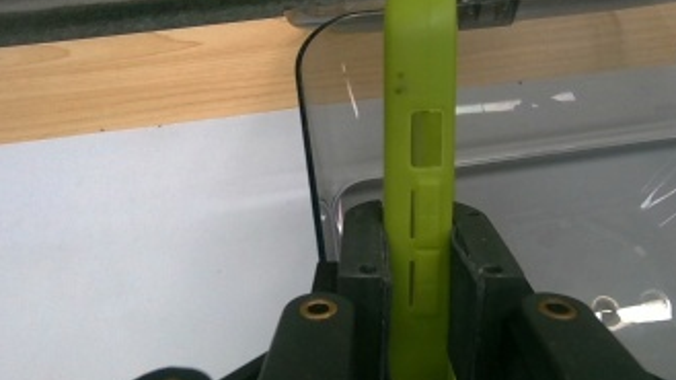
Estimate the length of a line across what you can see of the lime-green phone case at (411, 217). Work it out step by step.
Real span ≈ 1.4 cm
Edge pixels: (385, 217), (453, 217)
Apparent span = 453 − 385 = 68 px
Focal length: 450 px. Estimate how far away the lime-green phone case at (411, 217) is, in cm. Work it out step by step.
Distance from the camera = focal length × real span / apparent span = 450 × 1.4 / 68 = 9.3 cm
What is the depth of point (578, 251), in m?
0.205
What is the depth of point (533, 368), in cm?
6.7
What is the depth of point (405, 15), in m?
0.086
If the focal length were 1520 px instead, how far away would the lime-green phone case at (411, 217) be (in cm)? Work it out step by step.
Distance from the camera = focal length × real span / apparent span = 1520 × 1.4 / 68 = 31.3 cm
